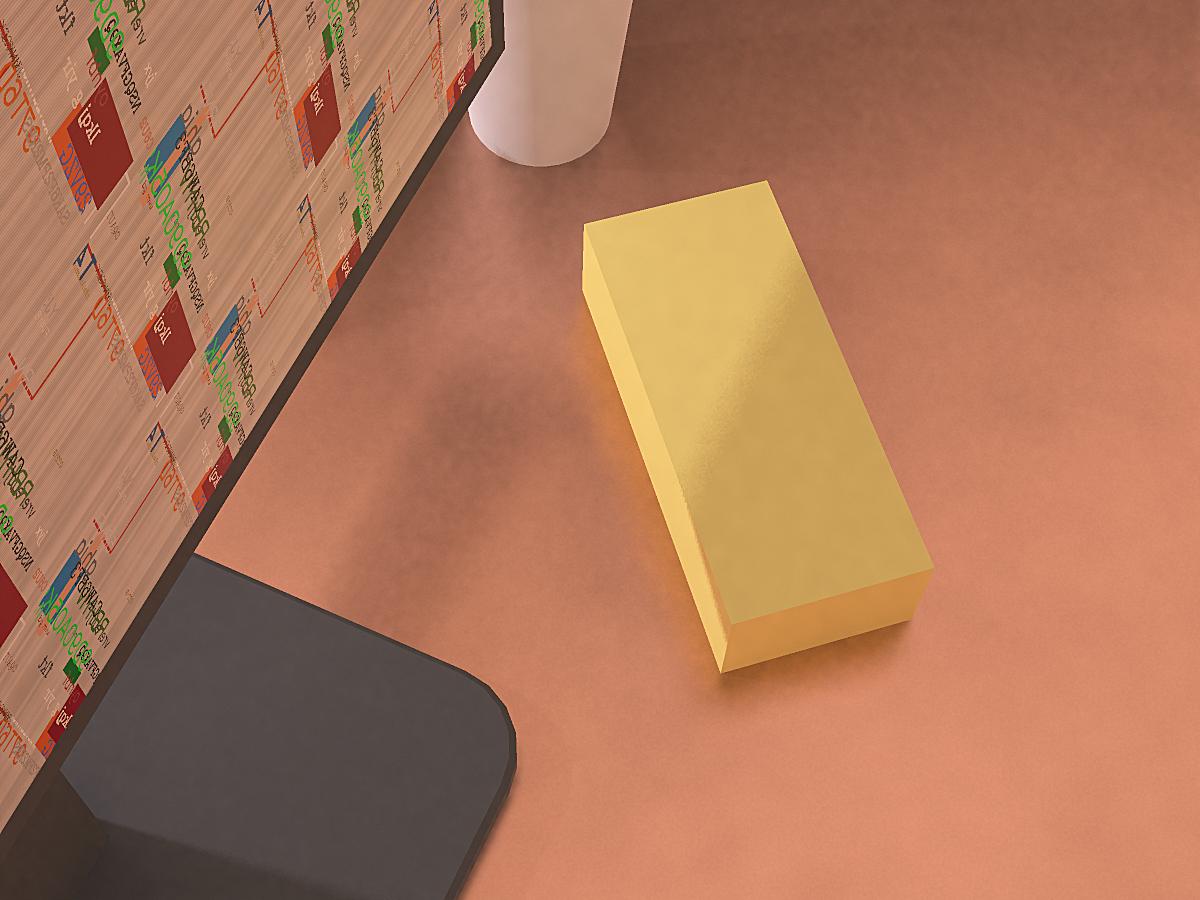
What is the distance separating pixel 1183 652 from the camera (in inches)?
20.60

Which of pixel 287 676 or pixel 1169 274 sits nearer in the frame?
pixel 287 676

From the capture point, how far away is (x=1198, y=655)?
523 mm

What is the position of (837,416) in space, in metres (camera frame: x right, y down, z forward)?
(0.068, -0.010, 0.516)

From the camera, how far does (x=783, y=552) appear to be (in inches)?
19.51

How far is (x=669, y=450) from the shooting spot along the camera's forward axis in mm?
510

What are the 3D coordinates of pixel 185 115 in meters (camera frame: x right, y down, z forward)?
(-0.079, -0.064, 0.342)

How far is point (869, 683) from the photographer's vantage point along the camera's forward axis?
51.6 cm

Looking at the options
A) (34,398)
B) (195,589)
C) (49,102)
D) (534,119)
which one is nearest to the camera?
(49,102)

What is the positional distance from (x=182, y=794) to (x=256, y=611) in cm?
5.6

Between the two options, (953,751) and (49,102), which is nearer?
(49,102)

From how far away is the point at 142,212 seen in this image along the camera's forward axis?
0.341 metres

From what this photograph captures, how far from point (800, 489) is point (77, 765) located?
0.213 meters

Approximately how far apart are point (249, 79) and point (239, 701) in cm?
20.1

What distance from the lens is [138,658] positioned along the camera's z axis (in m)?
0.504

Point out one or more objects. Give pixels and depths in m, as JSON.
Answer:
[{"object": "block", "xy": [751, 427], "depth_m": 0.514}]

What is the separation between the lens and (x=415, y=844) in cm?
48.1

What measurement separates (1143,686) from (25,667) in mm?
313
